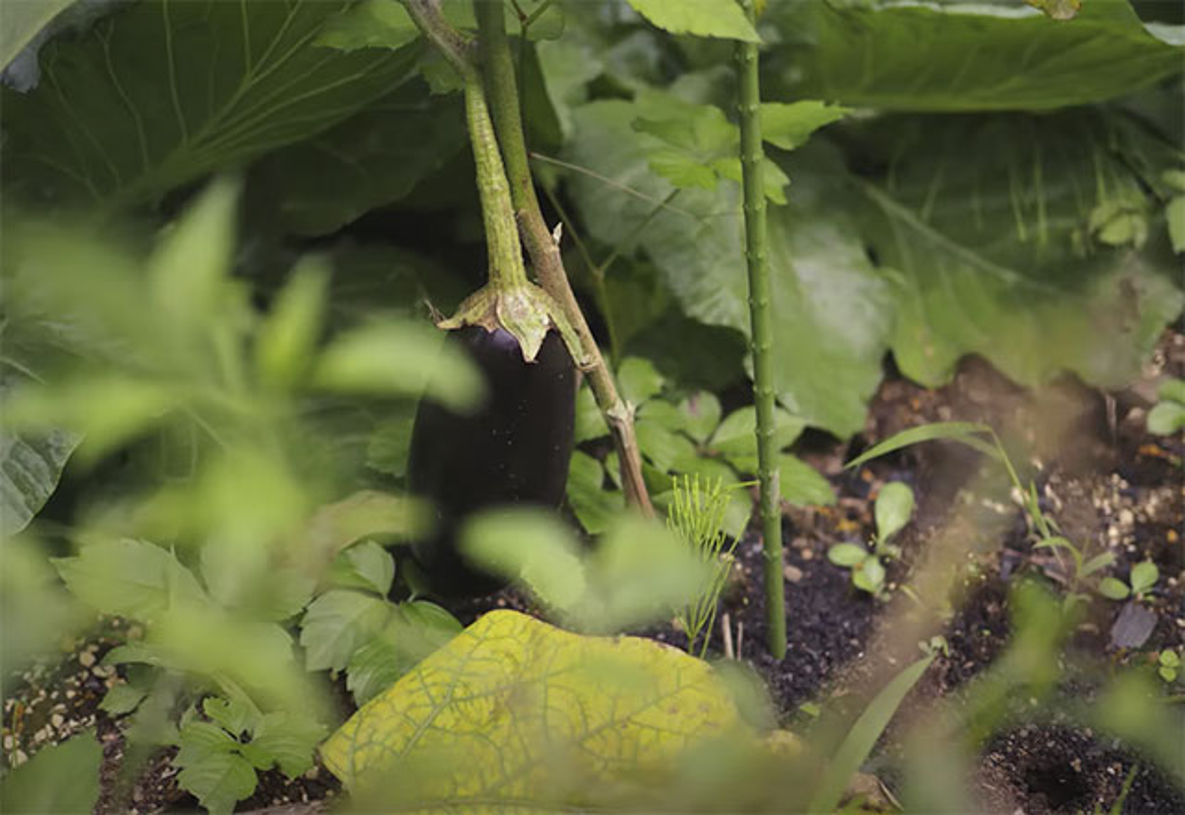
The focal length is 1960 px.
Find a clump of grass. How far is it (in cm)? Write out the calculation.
Location: (706, 547)
Endpoints: (697, 475), (702, 656)
Size in pixels = sqrt((702 - 697)^2 + (656 - 475)^2) = 181 px
Actual size: about 8.8 cm
Distance from the camera = focal length * actual size / size in pixels = 1960 * 8.8 / 181 = 95.3 cm
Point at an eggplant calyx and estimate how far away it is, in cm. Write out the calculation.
Location: (519, 317)
Endpoints: (461, 302), (591, 362)
Size in pixels = sqrt((591 - 461)^2 + (362 - 302)^2) = 143 px
Actual size: about 6.4 cm
Distance from the camera = focal length * actual size / size in pixels = 1960 * 6.4 / 143 = 87.7 cm
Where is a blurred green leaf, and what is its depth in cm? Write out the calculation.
Location: (721, 271)
Endpoints: (573, 119), (880, 360)
Size in pixels = sqrt((880 - 573)^2 + (360 - 119)^2) = 390 px
Actual size: about 23.9 cm
Distance from the camera = focal length * actual size / size in pixels = 1960 * 23.9 / 390 = 120.1 cm
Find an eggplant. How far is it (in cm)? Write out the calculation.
Location: (491, 449)
Endpoints: (432, 591), (548, 332)
Size in pixels = sqrt((548 - 432)^2 + (591 - 332)^2) = 284 px
Actual size: about 13.8 cm
Distance from the camera = focal length * actual size / size in pixels = 1960 * 13.8 / 284 = 95.2 cm
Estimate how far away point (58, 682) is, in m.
0.976
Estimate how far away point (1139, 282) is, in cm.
126.4
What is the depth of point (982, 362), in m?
1.285
